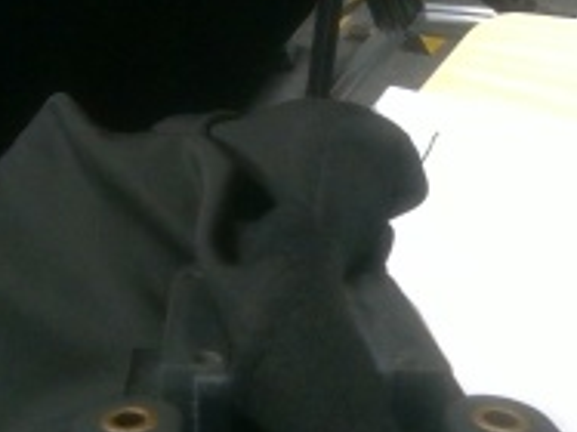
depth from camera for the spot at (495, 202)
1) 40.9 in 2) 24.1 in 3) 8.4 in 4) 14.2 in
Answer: 4
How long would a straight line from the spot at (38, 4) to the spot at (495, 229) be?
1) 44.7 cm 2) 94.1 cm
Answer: 2
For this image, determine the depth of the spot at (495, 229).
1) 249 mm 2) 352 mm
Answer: 2
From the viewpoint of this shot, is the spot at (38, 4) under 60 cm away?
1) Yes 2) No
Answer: 2
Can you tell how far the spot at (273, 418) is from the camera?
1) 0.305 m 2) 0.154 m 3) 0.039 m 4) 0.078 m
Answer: 4
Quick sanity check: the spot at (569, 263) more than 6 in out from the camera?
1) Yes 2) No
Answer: 1
